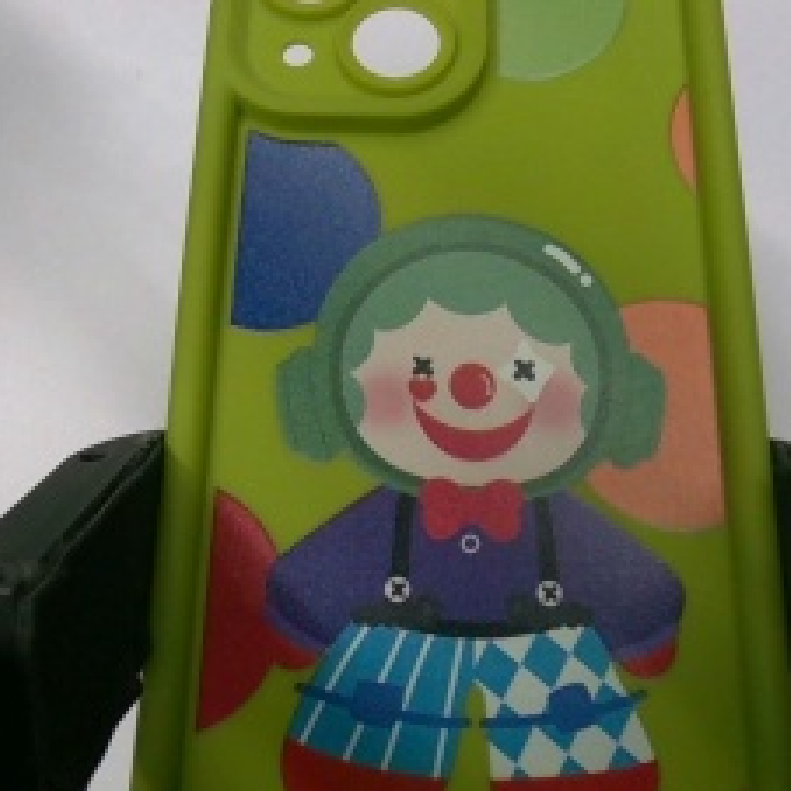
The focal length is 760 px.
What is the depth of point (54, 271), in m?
0.200
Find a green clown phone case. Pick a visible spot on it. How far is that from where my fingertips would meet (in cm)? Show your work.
Where the fingertips would meet: pixel (444, 464), depth ≈ 11.2 cm
Green clown phone case: pixel (470, 656), depth ≈ 7.8 cm
Ahead = object depth - fingertip depth = 7.8 - 11.2 = -3.4 cm
Right of the fingertips ≈ 0.0 cm
Down from the fingertips ≈ 1.8 cm
Total distance = √(ahead² + right² + down²) = √((-3.4)² + 0.0² + 1.8²) = 3.8 cm
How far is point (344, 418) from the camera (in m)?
0.085
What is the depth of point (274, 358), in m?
0.086
